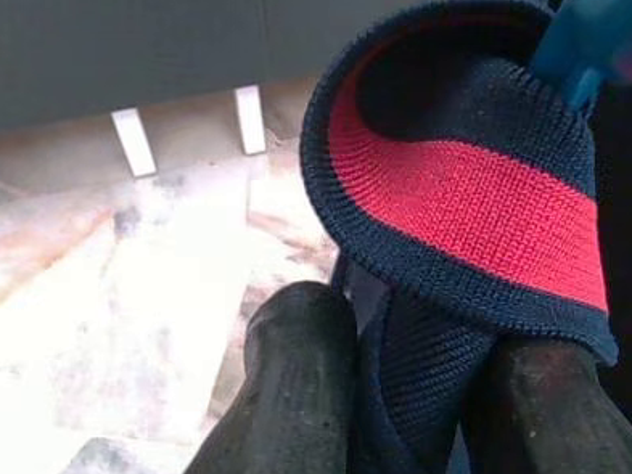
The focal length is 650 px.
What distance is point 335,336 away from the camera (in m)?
0.08

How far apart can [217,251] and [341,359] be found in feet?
2.99

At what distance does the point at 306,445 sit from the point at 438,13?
2.08 inches

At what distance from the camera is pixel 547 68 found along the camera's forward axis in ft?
0.26

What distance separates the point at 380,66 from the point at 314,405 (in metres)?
0.04

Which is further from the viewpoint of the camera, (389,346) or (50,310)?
(50,310)

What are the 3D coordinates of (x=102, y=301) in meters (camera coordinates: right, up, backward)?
(-0.296, -0.091, -0.922)

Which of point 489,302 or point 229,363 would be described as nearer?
point 489,302

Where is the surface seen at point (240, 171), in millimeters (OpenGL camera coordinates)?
(-120, 104, -1075)

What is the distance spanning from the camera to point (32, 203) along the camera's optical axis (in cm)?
104.2

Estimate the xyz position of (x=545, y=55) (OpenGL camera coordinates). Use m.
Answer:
(0.028, 0.022, -0.078)

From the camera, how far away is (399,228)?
0.245 feet

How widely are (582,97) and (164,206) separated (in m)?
0.99

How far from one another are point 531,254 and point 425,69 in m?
0.03

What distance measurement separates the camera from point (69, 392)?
83.3 cm

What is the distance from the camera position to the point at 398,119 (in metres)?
0.08

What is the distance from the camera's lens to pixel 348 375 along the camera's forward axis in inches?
2.88

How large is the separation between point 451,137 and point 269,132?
106.8cm

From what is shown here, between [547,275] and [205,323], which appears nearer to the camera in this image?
[547,275]

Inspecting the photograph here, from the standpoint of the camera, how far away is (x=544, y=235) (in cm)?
7.6

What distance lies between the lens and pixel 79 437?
793 millimetres
